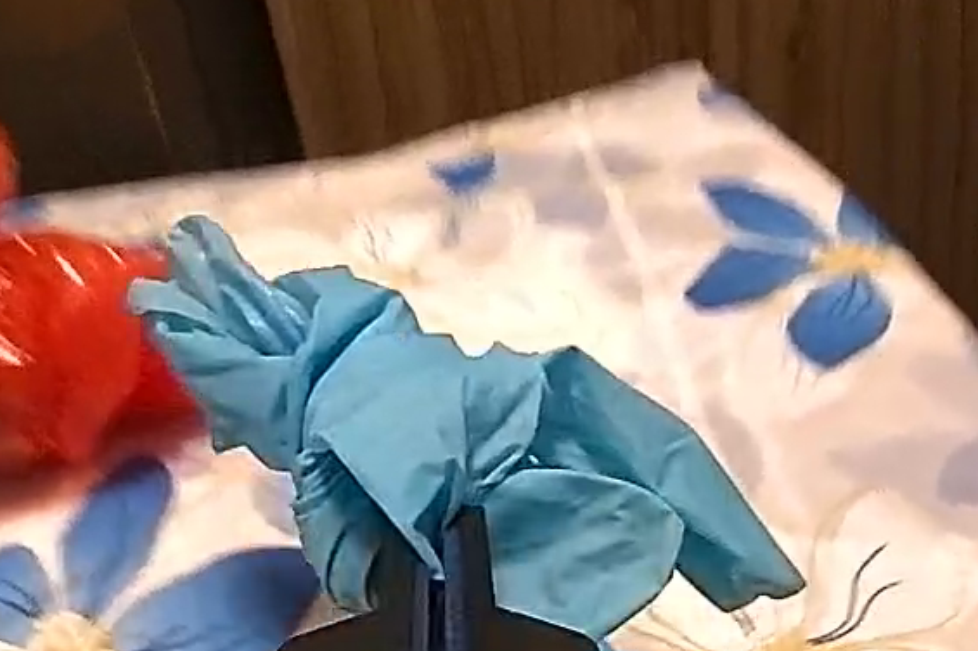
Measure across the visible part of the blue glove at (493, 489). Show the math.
Actual size ≈ 9.0 cm
Edges: (182, 380), (790, 593)
Size in pixels = √((790 − 182)² + (593 − 380)²) = 644 px
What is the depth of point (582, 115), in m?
0.426
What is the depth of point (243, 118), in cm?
86.0
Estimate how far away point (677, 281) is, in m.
0.301
